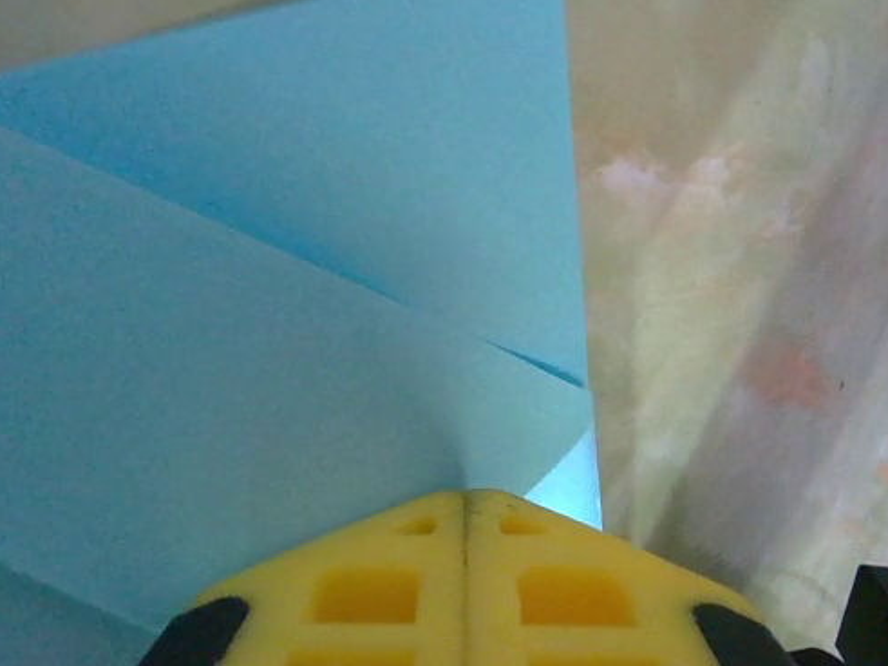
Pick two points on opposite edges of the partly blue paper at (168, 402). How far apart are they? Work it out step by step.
True size ≈ 3.4 cm
Opposite edges: (83, 599), (241, 234)
Size in the image = √((241 − 83)² + (599 − 234)²) = 398 px
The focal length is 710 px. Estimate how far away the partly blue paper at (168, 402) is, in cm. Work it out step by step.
Distance from the camera = focal length × true size ÷ size in the image = 710 × 3.4 ÷ 398 = 6.1 cm
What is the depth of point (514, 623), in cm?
6.0
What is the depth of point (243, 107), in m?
0.062
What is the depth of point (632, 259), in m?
0.109
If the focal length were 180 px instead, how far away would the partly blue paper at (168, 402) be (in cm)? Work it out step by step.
Distance from the camera = focal length × true size ÷ size in the image = 180 × 3.4 ÷ 398 = 1.5 cm
